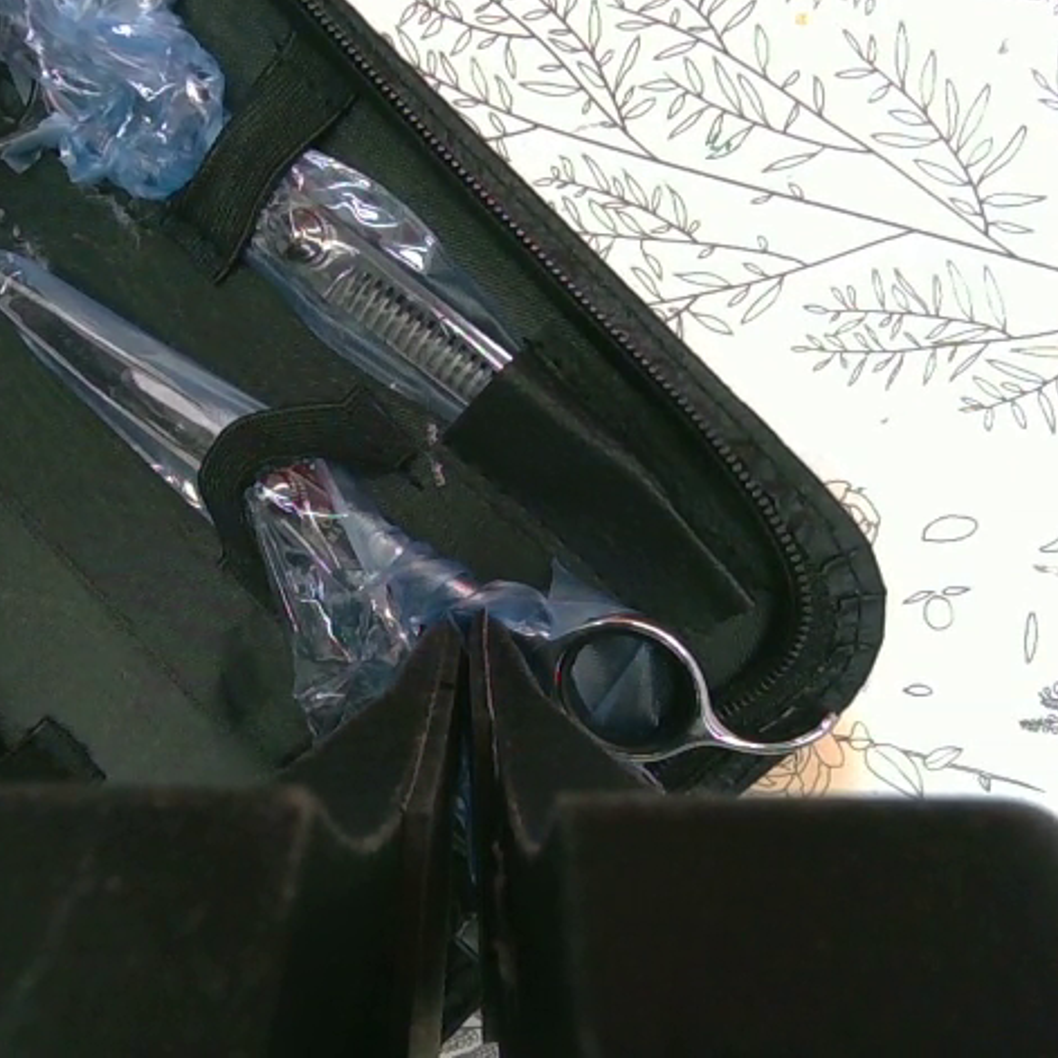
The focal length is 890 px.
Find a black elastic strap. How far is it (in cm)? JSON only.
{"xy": [299, 93], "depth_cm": 14.5}
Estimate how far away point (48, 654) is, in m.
0.175
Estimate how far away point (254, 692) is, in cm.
16.6
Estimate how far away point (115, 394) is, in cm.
15.9
